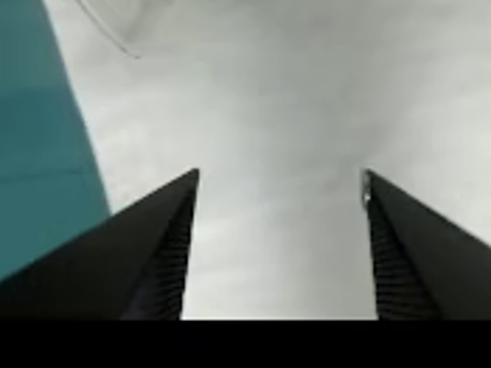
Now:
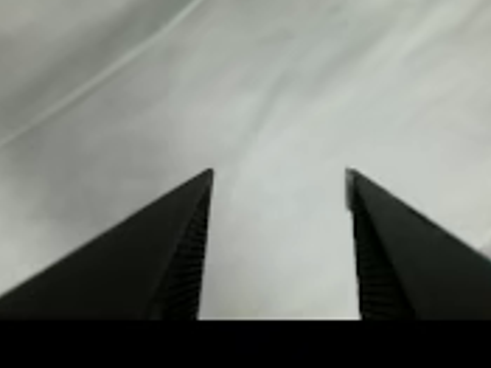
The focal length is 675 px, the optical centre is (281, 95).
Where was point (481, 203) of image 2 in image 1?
out of view
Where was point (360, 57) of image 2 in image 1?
out of view
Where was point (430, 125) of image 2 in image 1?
out of view
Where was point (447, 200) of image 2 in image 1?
out of view
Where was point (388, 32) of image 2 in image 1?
out of view
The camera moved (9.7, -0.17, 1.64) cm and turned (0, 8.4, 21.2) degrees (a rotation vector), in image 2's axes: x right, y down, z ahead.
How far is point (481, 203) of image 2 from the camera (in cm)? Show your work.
Match in image 1: out of view, so can't triangulate
Depth by eye ≈ 32.4 cm
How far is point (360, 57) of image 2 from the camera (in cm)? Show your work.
Match in image 1: out of view, so can't triangulate
Depth by eye ≈ 26.7 cm
